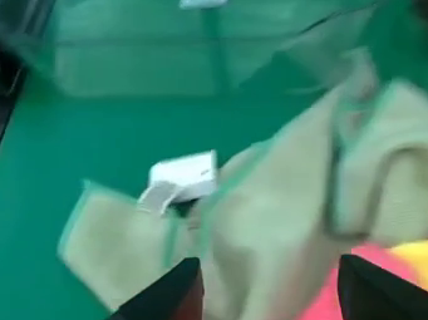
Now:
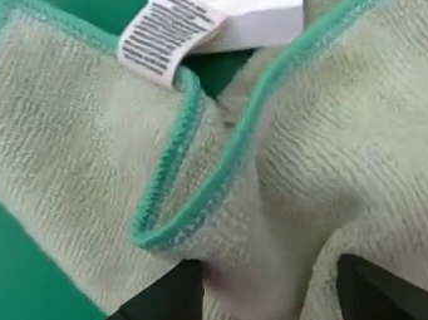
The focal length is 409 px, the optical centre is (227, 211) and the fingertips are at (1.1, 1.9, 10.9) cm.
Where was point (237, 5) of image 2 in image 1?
[187, 182]
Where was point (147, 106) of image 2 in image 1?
[156, 224]
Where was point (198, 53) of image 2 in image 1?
[175, 202]
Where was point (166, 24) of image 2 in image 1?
[158, 192]
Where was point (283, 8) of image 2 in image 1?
[206, 181]
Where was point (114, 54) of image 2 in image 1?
[137, 206]
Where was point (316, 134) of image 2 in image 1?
[233, 226]
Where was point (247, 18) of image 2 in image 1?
[192, 186]
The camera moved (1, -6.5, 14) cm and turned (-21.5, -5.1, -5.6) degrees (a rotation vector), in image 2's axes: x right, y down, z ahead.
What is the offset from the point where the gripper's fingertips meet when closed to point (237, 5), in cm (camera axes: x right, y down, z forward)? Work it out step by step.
In image 1: (187, 182)
Lens distortion: small
Corrected for the turn = (187, 182) rotated by (21.5, 5.1, 5.6) degrees = (233, 14)
Parallax in y = 14 - 5 = 9 px, too small to triangulate
Depth by eye ≈ 11.9 cm
Right of the camera = (x - centre x) · depth / focal length = (237 - 227) · 11.9 / 409 = 0.3 cm
Down from the camera = (y - centre y) · depth / focal length = (5 - 211) · 11.9 / 409 = -6.0 cm
From the fingertips = (right, down, depth) - fingertips = (0.3, -6.0, 11.9) - (1.1, 1.9, 10.9) = (-0.8, -7.9, 1.0) cm
Between the fingers? no
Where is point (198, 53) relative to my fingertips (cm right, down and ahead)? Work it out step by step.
In image 1: (175, 202)
Lens distortion: too large to triangulate
Depth by eye ≈ 13.0 cm
Right of the camera = (x - centre x) · depth / focal length = (198 - 227) · 13.0 / 409 = -0.9 cm
Down from the camera = (y - centre y) · depth / focal length = (53 - 211) · 13.0 / 409 = -5.0 cm
From the fingertips = (right, down, depth) - fingertips = (-0.9, -5.0, 13.0) - (1.1, 1.9, 10.9) = (-2.0, -6.9, 2.1) cm
Between the fingers? no
